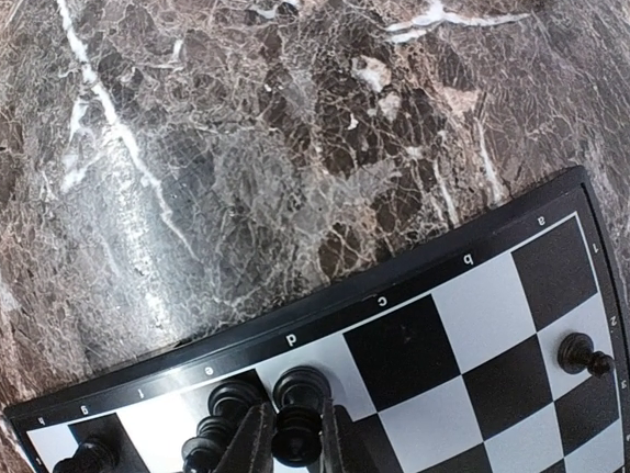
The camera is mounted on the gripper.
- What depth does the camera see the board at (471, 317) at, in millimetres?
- Around 117 millimetres
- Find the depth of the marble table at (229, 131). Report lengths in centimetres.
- Around 13.7 centimetres
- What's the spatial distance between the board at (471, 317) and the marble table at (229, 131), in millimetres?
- Around 110 millimetres
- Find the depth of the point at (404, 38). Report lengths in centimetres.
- Around 13.4 centimetres
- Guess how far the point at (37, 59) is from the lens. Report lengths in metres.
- Around 0.142 metres
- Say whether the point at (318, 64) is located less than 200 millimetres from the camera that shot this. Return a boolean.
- True
